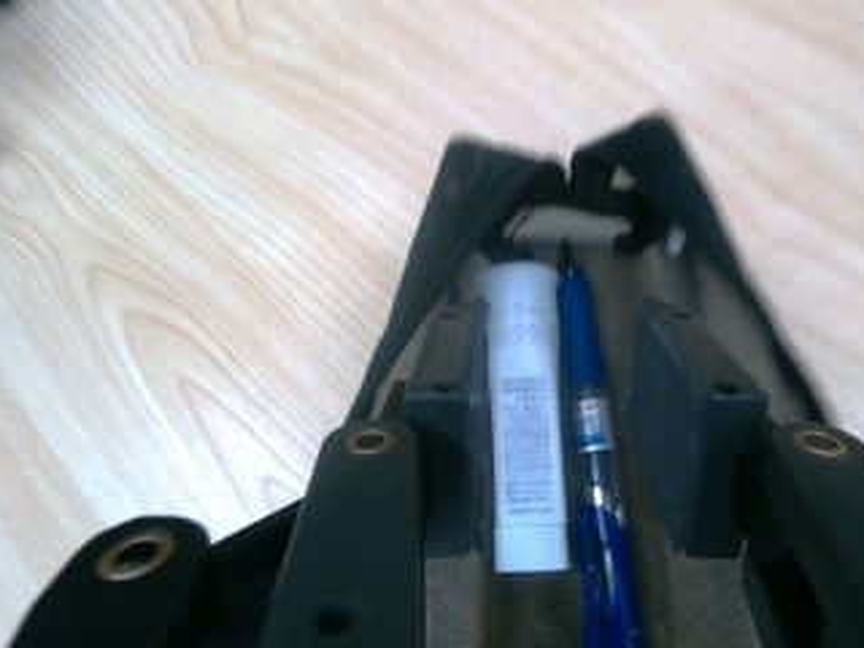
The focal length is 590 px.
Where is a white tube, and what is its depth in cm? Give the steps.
Location: (525, 417)
Endpoints: (522, 257), (532, 570)
Span in pixels = sqrt((532 - 522)^2 + (570 - 257)^2) = 313 px
Real span: about 9.2 cm
Depth = focal length * real span / span in pixels = 590 * 9.2 / 313 = 17.3 cm
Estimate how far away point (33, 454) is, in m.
0.20
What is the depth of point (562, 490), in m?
0.16
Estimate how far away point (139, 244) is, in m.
0.23
